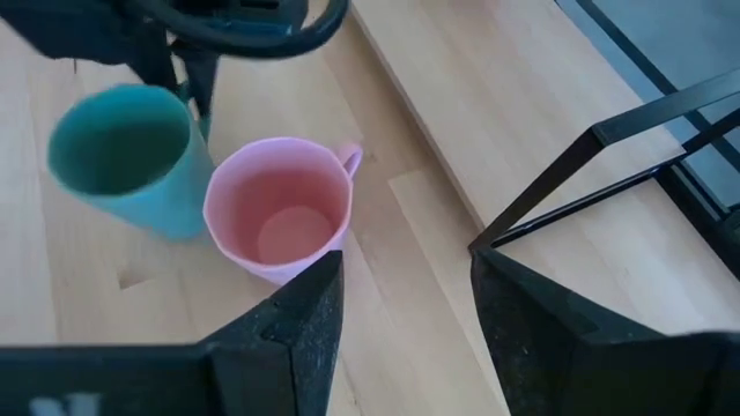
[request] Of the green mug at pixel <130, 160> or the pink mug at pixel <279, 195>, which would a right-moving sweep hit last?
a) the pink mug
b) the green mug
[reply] a
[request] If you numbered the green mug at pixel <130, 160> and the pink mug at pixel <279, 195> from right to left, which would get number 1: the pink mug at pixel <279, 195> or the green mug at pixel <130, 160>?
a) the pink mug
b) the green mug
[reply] a
